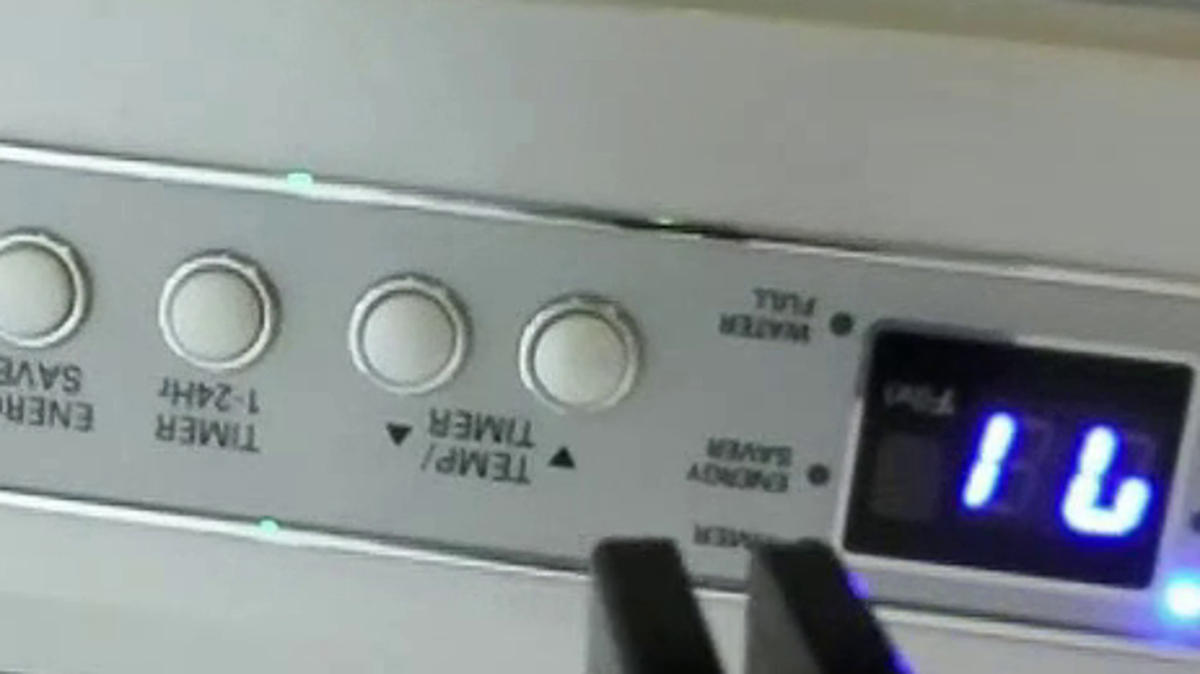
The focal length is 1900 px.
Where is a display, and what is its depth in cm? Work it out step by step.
Pixel: (1022, 434)
Edge pixels: (856, 438), (1173, 478)
Size in pixels = sqrt((1173 - 856)**2 + (478 - 438)**2) = 320 px
Physical size ~ 4.0 cm
Distance from the camera = focal length * physical size / size in pixels = 1900 * 4.0 / 320 = 23.8 cm
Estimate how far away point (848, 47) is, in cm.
23.7
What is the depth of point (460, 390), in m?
0.25
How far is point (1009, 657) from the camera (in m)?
0.25
